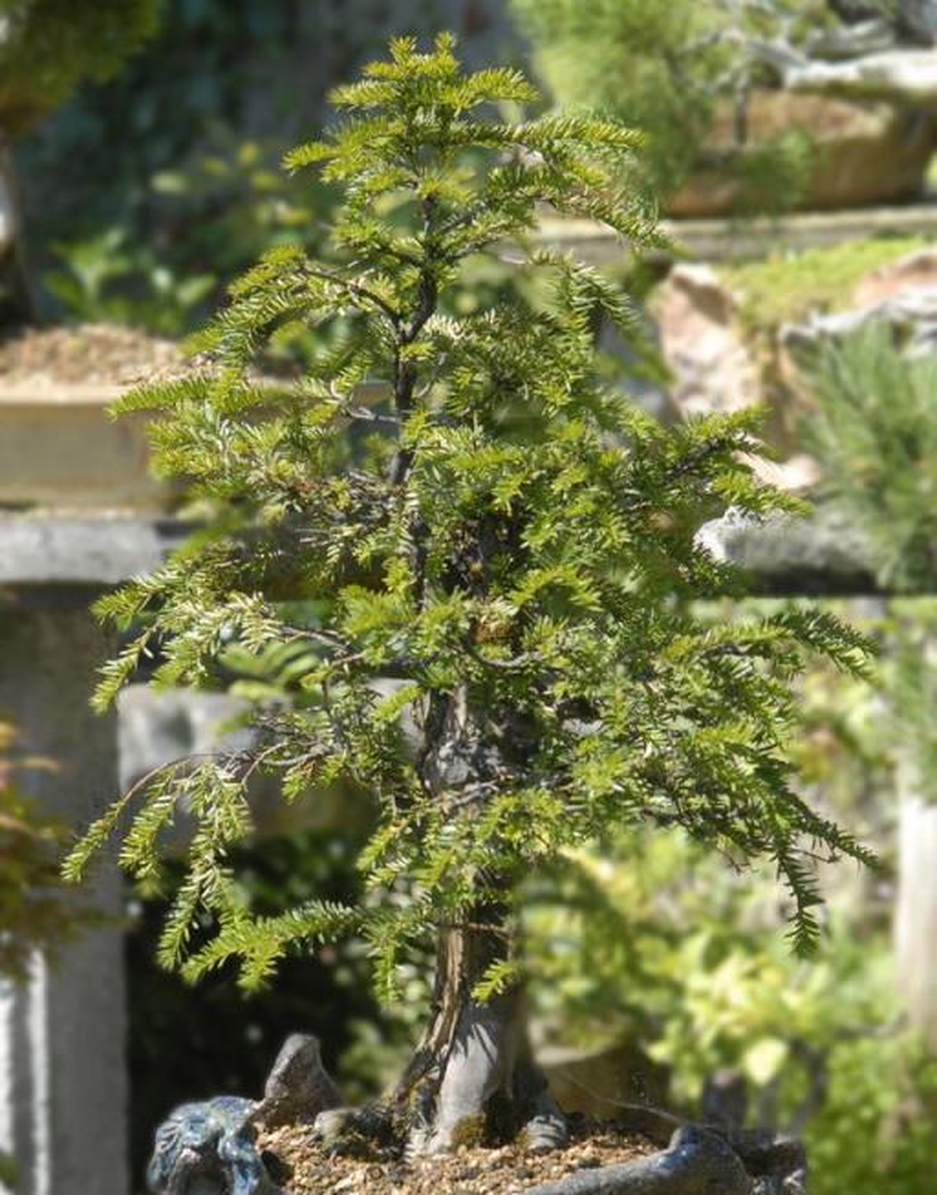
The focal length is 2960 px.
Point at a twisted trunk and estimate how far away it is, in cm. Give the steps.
Pixel: (465, 1027)
Endpoints: (462, 690), (480, 1141)
Size in the image = √((480 - 462)² + (1141 - 690)²) = 451 px
Real size ≈ 24.5 cm
Distance from the camera = focal length × real size / size in the image = 2960 × 24.5 / 451 = 160.8 cm
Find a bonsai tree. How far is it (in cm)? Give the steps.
Pixel: (462, 577)
Endpoints: (443, 37), (480, 1126)
Size in the image = √((480 - 443)² + (1126 - 37)²) = 1090 px
Real size ≈ 56.8 cm
Distance from the camera = focal length × real size / size in the image = 2960 × 56.8 / 1090 = 154.2 cm
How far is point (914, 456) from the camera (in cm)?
240.3
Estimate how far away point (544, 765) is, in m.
1.53
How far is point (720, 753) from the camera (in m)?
1.49
